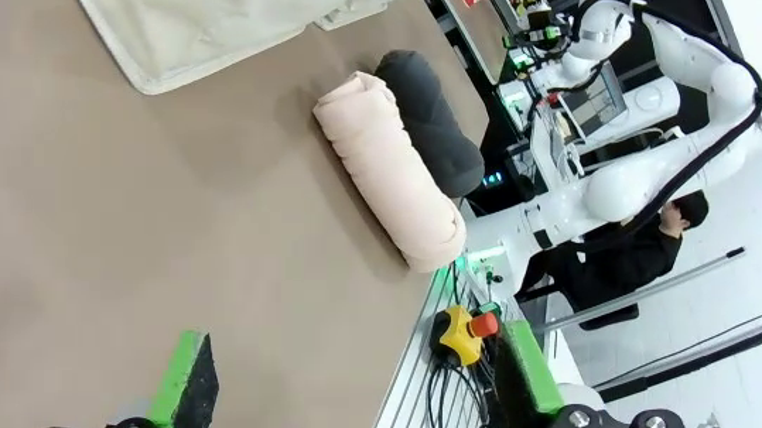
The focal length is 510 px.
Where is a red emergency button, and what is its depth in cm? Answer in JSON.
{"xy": [462, 331], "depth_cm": 81.2}
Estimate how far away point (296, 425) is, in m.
0.336
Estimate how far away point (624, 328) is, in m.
2.828
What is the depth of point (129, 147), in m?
0.311
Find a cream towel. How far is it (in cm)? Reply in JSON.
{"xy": [392, 168], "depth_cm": 49.7}
